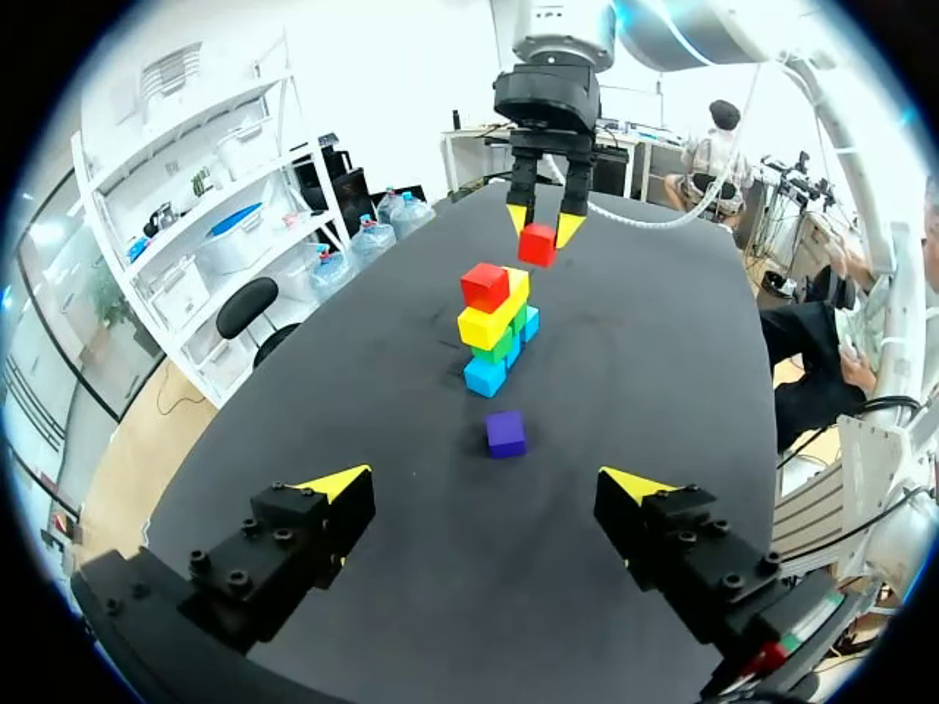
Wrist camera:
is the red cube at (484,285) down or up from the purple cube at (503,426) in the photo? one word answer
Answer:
up
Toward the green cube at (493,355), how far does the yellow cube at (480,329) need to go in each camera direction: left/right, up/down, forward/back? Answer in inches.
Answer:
right 0.5 inches, then down 0.9 inches, then forward 1.0 inches
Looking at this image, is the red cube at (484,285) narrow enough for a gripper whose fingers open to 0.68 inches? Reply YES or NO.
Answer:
NO
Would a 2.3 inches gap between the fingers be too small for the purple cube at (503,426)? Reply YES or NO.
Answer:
NO
